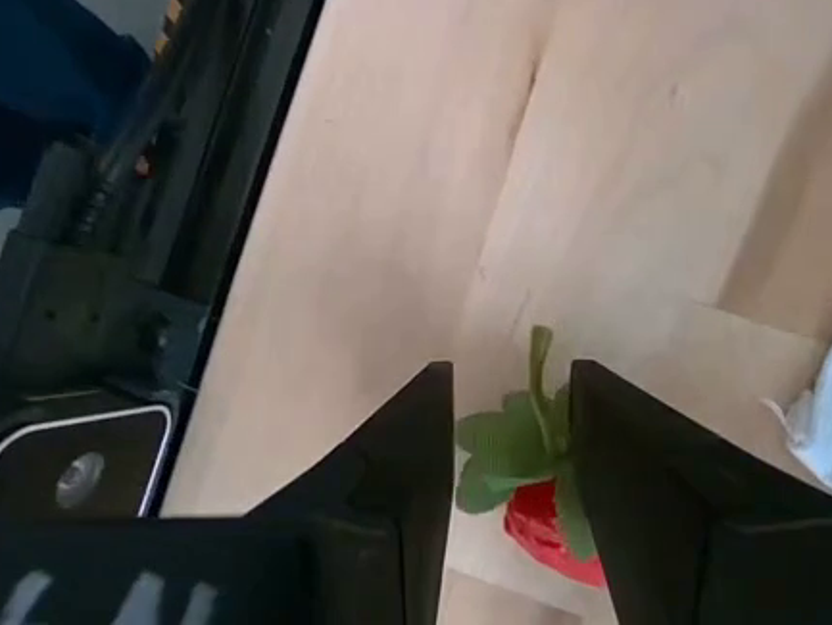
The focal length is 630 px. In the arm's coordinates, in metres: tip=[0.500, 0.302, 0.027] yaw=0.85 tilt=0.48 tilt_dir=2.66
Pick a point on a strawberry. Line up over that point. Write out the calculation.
Strawberry: pixel (546, 510)
Spot straight below the gripper: (523, 380)
Offset right in the image ≈ 0.004 m
Offset up in the image ≈ -0.022 m
Image right, in the arm's axes = (cos(yaw), sin(yaw)) = (cos(0.85), sin(0.85)) = (0.660, 0.751)
Image up, in the arm's axes = (-sin(yaw), cos(yaw)) = (-0.751, 0.660)
Move = offset right * image right + offset up * image up = 0.004 * (0.660, 0.751) + (-0.022) * (-0.751, 0.660) = (0.019, -0.012) m
New position = tip + move = (0.500, 0.302) + (0.019, -0.012) = (0.519, 0.290) m
Distance to move = sqrt(0.019^2 + (-0.012)^2) = 0.022 m
Lined up before moving (within 0.02 m)? 0.022 >= 0.02, so no
